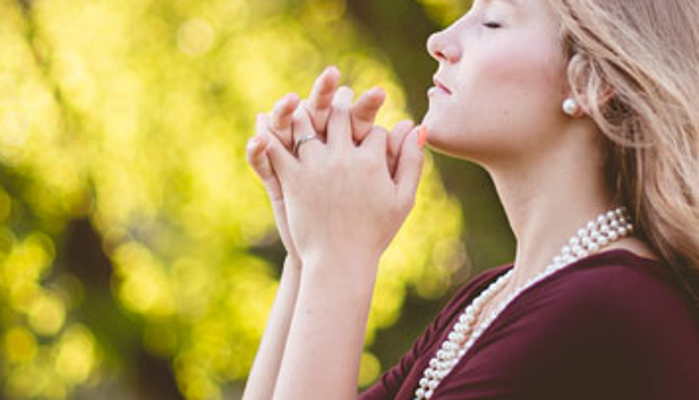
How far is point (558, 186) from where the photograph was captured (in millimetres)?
1648

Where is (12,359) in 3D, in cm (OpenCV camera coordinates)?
(-168, 79, 645)

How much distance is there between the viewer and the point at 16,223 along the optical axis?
594 cm

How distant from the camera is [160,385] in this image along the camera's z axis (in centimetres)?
647

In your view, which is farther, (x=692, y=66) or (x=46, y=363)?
(x=46, y=363)

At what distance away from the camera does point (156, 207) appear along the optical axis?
8006 mm

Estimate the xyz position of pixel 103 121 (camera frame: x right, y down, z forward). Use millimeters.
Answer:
(-1477, -471, 7868)

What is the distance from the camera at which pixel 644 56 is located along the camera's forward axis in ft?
5.19

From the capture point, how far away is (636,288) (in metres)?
1.43

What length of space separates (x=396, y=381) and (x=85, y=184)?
15.5ft

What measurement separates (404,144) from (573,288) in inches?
12.0

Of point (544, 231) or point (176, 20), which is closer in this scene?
point (544, 231)

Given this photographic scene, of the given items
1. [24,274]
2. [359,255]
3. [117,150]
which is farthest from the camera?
[117,150]

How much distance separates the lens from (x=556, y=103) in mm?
1616

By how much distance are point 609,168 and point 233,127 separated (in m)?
6.72

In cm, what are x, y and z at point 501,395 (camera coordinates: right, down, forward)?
(16, 20, 136)

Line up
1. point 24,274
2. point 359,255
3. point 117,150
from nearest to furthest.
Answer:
point 359,255, point 24,274, point 117,150

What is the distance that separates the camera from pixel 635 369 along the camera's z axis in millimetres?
1385

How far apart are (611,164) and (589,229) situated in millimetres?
103

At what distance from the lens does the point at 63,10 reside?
8.20m

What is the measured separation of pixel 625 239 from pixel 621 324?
0.70 ft

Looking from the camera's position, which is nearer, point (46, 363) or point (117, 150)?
point (46, 363)

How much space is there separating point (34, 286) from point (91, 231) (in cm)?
41
